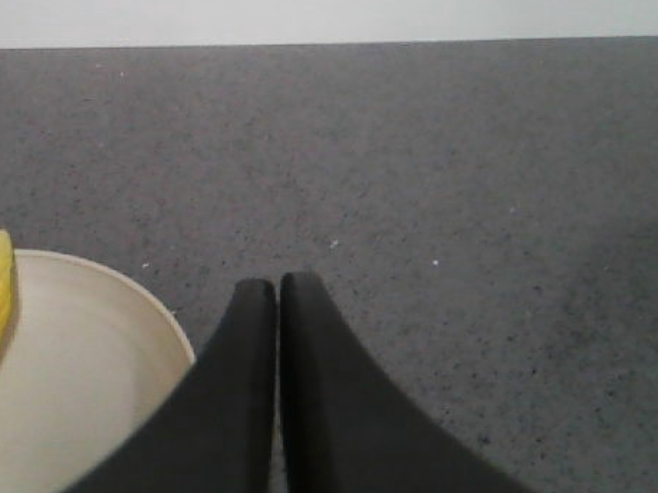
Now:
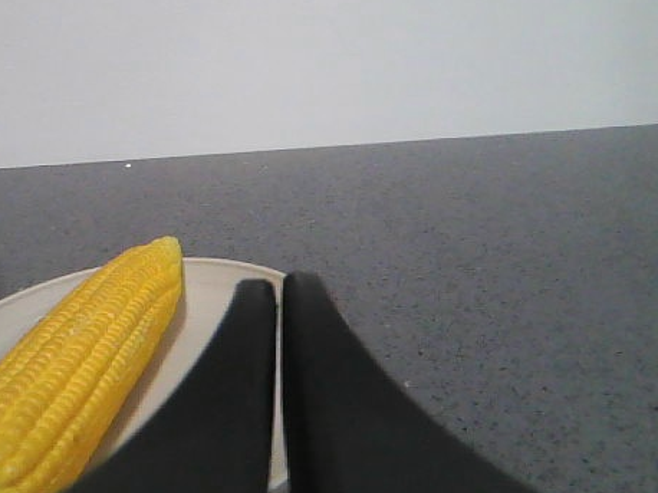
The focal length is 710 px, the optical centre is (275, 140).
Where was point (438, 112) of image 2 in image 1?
[313, 13]
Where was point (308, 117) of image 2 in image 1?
[171, 9]
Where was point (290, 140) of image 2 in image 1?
[150, 34]
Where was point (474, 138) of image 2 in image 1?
[347, 43]
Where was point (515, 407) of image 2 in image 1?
hidden
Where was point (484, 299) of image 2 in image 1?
[337, 290]
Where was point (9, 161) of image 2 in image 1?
out of view
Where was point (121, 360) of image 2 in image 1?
out of view
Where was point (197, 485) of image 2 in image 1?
on the gripper
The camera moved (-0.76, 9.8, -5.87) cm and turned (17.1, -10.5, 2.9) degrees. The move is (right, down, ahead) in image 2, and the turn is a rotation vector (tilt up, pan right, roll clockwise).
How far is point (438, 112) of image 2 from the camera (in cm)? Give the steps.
In image 1: (313, 13)
Lens distortion: small
Without the rotation = (313, 13) rotated by (-17.1, 10.5, -2.9) degrees = (445, 221)
Shift in y = 221 - 112 = 109 px
Pixels from centre = 221 - 140 = 81 px
Depth = (focal length * move down - pixels from centre * move ahead) / shift = (710 * 9.8 - 81 * (-5.87)) / 109 = (6958 - (-475.47)) / 109 = 7433.47 / 109 = 68.2 cm
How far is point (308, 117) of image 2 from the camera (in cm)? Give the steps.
In image 1: (171, 9)
Lens distortion: small
Without the rotation = (171, 9) rotated by (-17.1, 10.5, -2.9) degrees = (302, 226)
Shift in y = 226 - 117 = 109 px
Pixels from centre = 226 - 140 = 86 px
Depth = (focal length * move down - pixels from centre * move ahead) / shift = (710 * 9.8 - 86 * (-5.87)) / 109 = (6958 - (-504.82)) / 109 = 7462.82 / 109 = 68.5 cm
